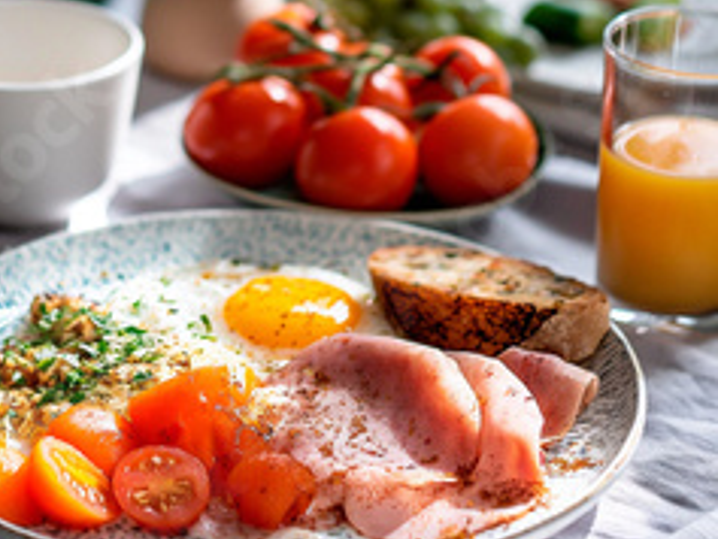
The white plate with breakfast at pixel [280, 410] sits 102.4 cm from the camera.
The sliced ham at pixel [407, 437] sits 101.2 cm from the camera.
From the lens, the sunny side up fried egg is about 110.6 cm away.
From the sliced ham at pixel [407, 437] to the sunny side up fried egg at pixel [246, 313] it is 11.4 cm.
